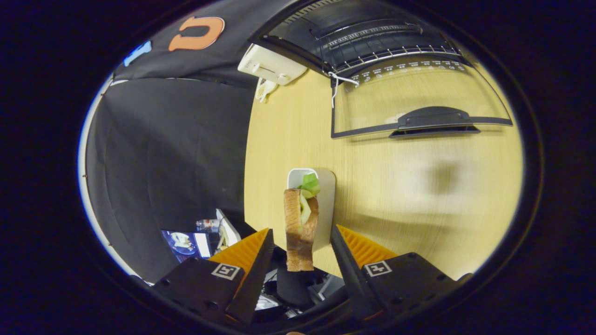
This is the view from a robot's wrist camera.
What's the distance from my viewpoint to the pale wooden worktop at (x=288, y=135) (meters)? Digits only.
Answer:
0.326
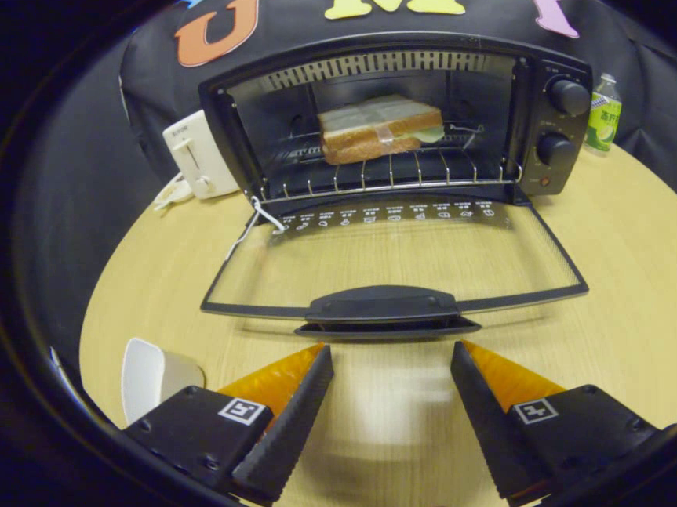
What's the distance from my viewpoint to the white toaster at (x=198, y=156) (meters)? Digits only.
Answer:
0.289
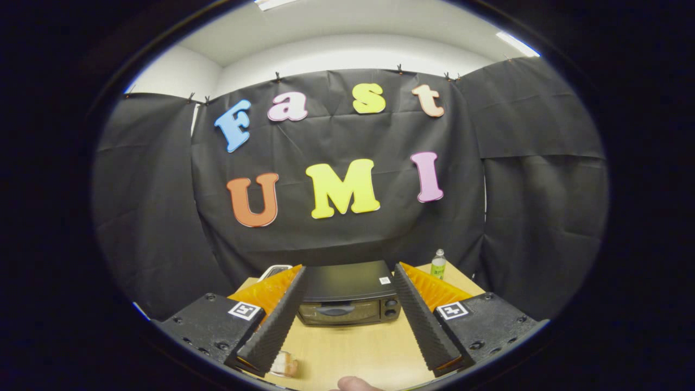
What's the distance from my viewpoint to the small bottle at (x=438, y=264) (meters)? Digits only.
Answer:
0.585
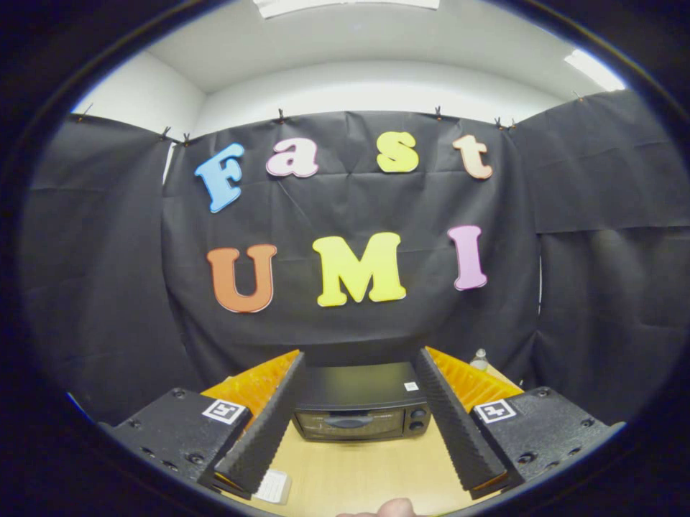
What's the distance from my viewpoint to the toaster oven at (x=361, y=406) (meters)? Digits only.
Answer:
0.416
